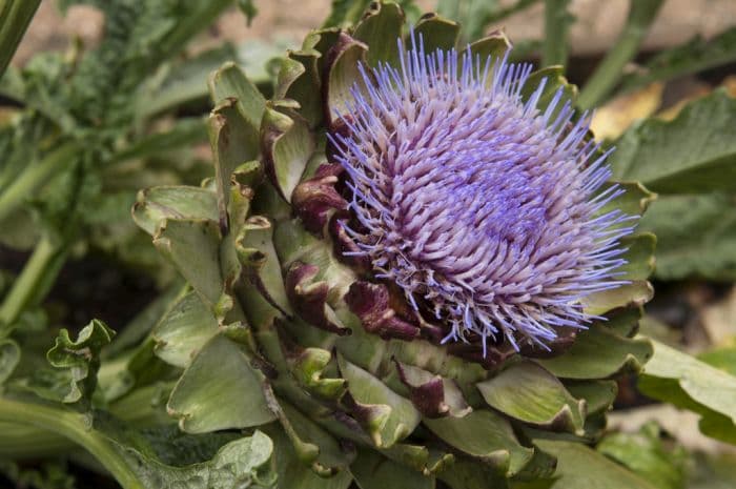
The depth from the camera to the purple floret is 0.343 meters.
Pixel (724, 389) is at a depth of 0.387 meters.
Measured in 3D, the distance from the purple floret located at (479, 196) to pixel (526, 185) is 0.014 meters.
